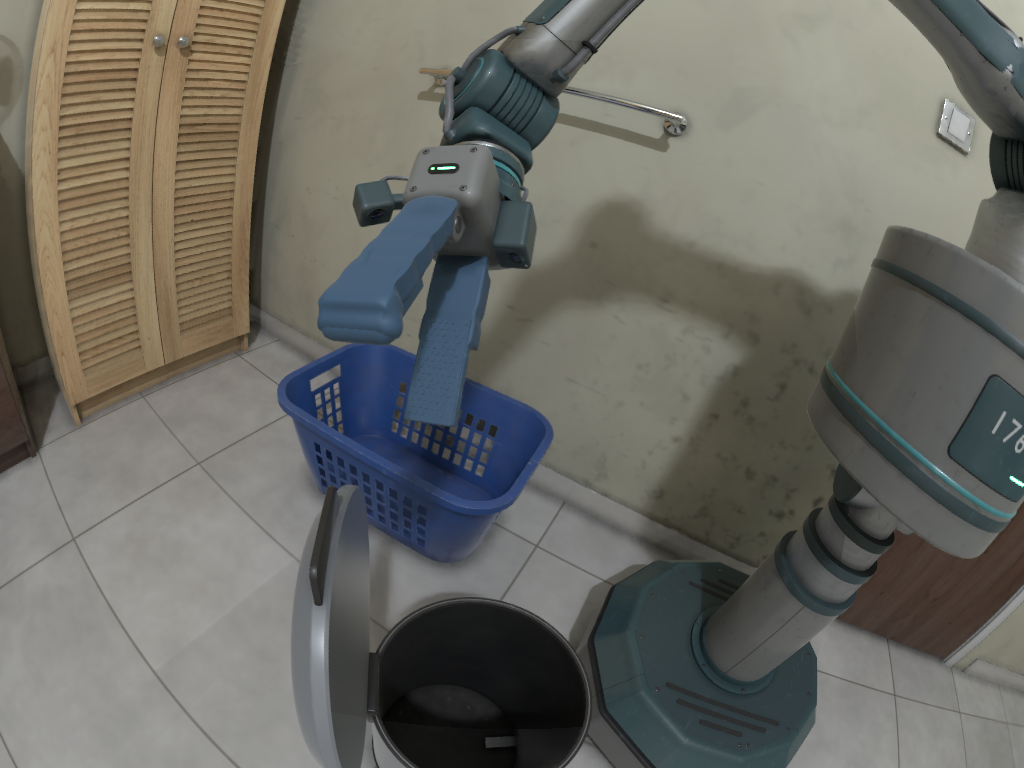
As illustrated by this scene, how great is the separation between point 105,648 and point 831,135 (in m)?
1.69

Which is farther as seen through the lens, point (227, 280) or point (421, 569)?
point (227, 280)

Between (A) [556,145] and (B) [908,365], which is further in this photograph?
(A) [556,145]

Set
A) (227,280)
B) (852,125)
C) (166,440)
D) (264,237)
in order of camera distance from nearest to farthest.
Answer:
1. (852,125)
2. (166,440)
3. (227,280)
4. (264,237)

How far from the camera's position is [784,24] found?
536 millimetres

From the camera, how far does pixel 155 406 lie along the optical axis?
1024 millimetres

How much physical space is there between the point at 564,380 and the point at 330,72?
1150 mm

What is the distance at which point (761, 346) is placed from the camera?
32.06 inches

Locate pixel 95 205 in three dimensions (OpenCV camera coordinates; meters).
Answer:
(-1.038, -0.445, 0.678)

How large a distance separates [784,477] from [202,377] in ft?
5.61

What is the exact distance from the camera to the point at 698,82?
26.45 inches

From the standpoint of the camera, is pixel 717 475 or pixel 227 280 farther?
pixel 227 280

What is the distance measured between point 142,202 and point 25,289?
0.60 metres

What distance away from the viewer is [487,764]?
530 mm

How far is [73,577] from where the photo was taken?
0.53 meters

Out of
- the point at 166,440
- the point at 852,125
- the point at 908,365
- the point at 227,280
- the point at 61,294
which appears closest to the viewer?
the point at 908,365

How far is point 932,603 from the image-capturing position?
75.8cm

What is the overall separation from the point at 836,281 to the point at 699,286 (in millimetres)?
296

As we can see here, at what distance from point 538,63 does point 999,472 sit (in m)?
0.55

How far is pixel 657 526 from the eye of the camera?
1.07 meters

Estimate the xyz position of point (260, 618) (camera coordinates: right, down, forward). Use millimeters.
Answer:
(-483, 450, 664)

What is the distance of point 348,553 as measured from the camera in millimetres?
278

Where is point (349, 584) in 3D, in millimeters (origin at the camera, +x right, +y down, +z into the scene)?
(-117, 144, 279)
